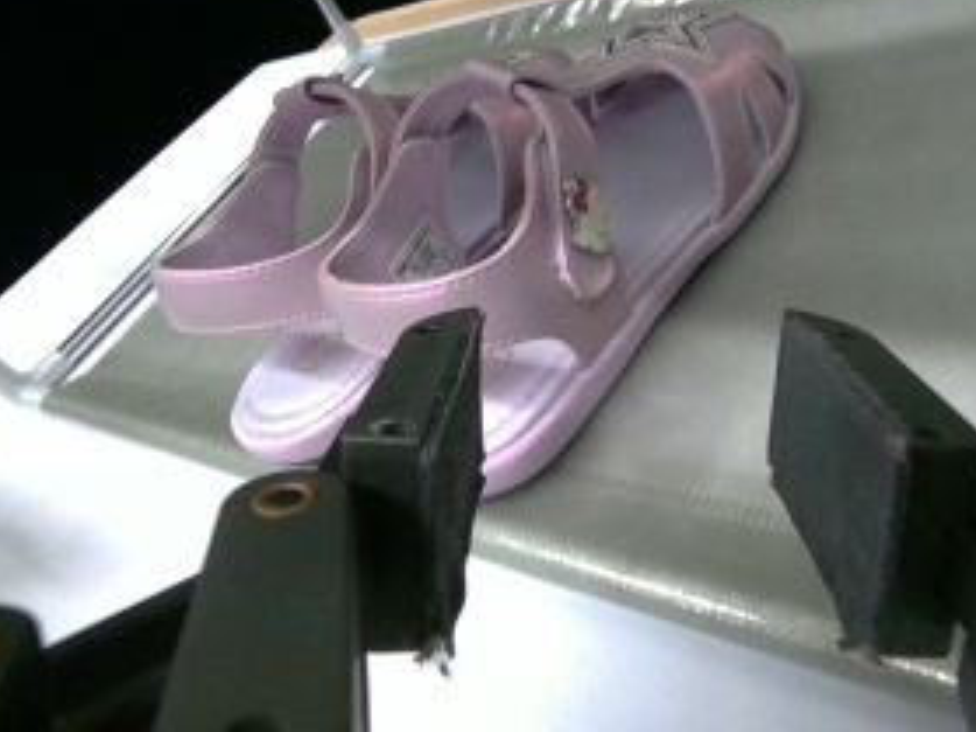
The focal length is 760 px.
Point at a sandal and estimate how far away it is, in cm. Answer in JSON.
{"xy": [666, 117], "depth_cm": 25.0}
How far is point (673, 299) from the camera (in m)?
0.20
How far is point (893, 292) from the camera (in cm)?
16.9
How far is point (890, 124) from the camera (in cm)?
20.8
